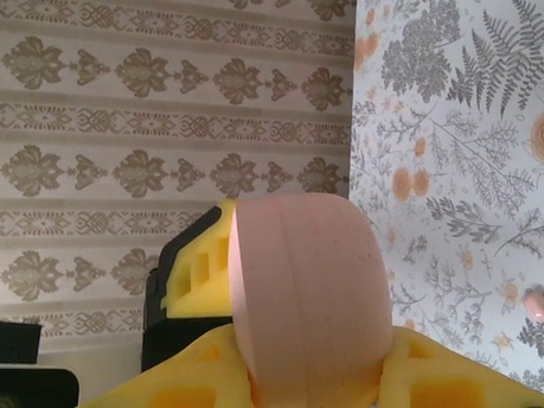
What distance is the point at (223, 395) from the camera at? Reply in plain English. Relative to the camera, the point at (223, 395) sits at a depth of 2.8 inches.
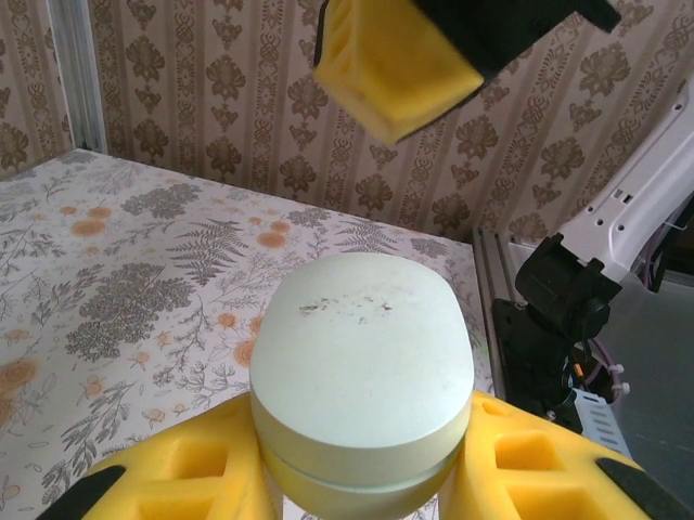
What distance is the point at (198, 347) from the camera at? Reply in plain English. Relative to the camera, the point at (198, 347) sits at a depth of 16.7 inches.
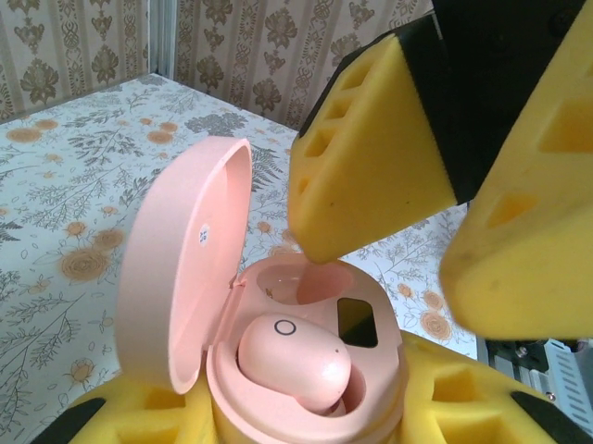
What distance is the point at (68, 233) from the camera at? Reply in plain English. Relative to the camera, the point at (68, 233) sits at a depth of 15.6 inches.
